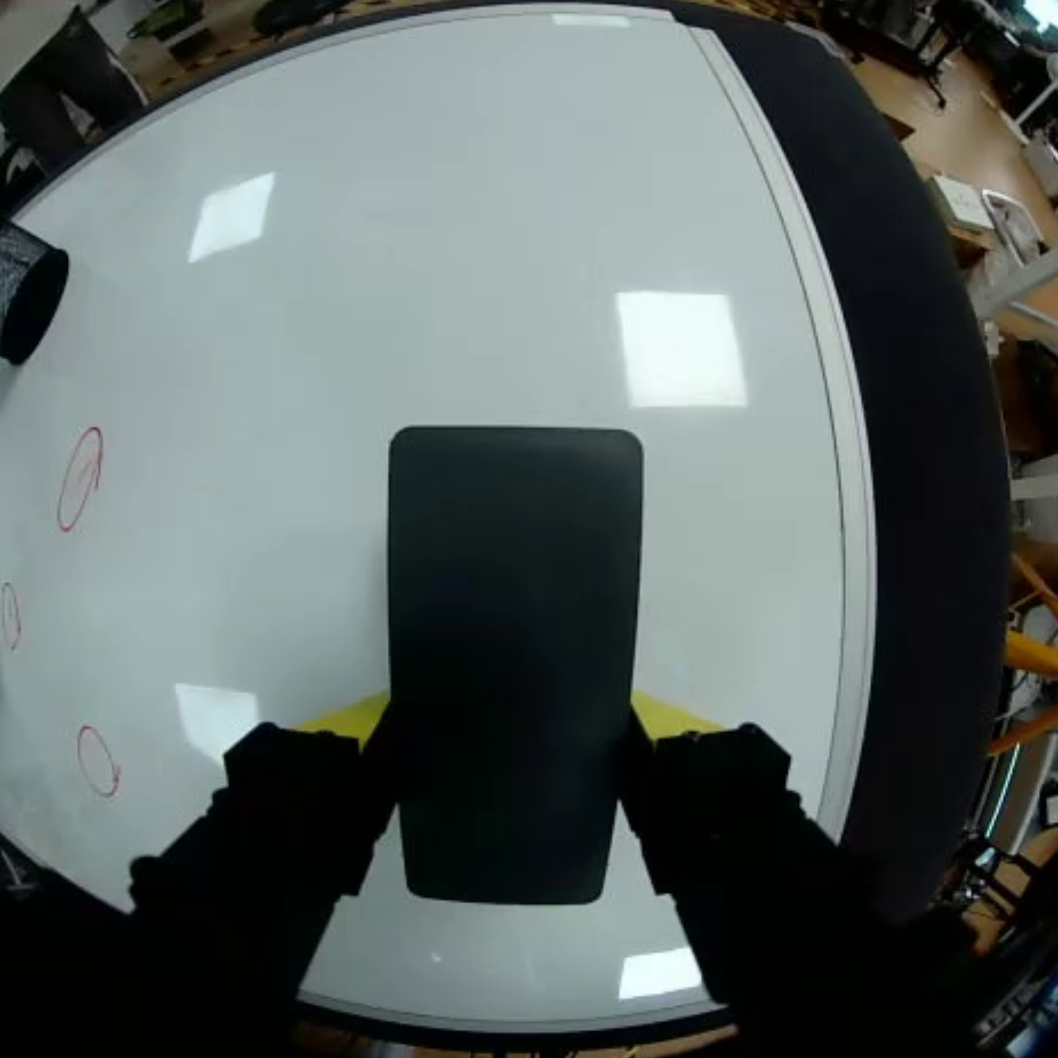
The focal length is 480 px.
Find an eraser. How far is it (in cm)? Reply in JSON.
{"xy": [513, 634], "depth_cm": 8.8}
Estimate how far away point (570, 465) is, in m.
0.088
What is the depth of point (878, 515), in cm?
14.5
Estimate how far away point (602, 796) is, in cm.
8.9
